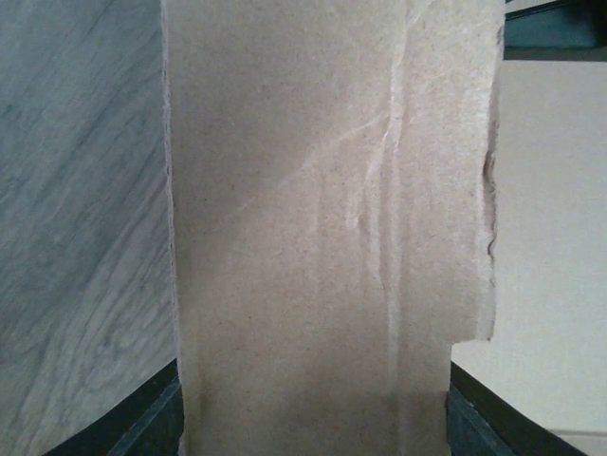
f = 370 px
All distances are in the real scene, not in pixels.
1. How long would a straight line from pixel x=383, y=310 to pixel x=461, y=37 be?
2.0 inches
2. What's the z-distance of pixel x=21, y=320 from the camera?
11.2 inches
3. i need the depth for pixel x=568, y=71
8.8 inches
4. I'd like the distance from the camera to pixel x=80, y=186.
10.7 inches
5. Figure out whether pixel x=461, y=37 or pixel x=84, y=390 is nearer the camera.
pixel x=461, y=37
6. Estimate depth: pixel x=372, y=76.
2.6 inches
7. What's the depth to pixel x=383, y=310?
2.7 inches
